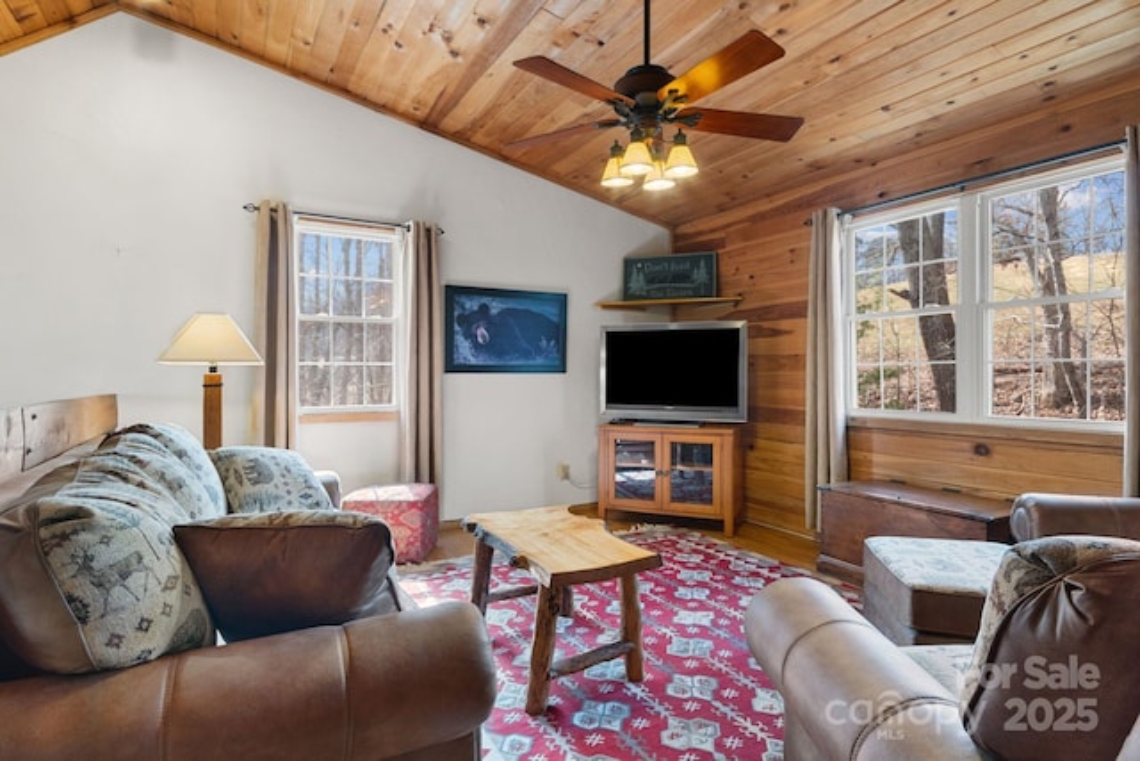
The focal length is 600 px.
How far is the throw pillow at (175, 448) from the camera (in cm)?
163.9
